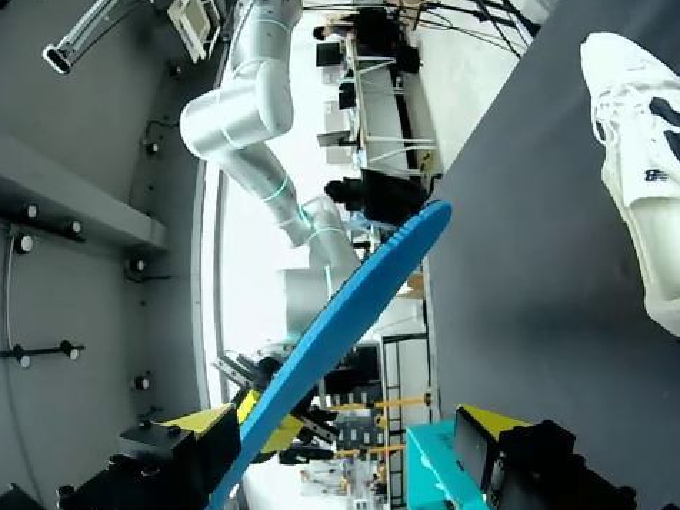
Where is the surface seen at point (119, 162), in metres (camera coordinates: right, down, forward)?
(-2.333, -1.082, 2.483)

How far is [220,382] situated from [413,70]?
432.2cm

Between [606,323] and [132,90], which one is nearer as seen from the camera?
[606,323]

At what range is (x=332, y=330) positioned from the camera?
0.13 metres

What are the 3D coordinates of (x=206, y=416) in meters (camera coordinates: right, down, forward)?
(-0.048, 0.055, 0.087)

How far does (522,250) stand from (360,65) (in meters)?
4.15

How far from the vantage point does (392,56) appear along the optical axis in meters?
3.41

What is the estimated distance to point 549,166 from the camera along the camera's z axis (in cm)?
34.6

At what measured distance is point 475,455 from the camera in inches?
3.00

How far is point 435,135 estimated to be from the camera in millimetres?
2862

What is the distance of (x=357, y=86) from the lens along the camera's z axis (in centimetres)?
328.9

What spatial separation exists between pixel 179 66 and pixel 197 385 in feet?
14.20

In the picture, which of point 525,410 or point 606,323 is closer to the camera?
point 606,323

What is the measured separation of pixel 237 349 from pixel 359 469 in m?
2.02

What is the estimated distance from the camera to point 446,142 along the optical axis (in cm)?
259.1

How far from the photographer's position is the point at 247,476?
2.89 m

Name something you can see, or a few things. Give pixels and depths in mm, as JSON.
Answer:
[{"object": "blue underside", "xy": [336, 325], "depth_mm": 128}]

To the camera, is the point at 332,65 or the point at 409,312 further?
the point at 332,65
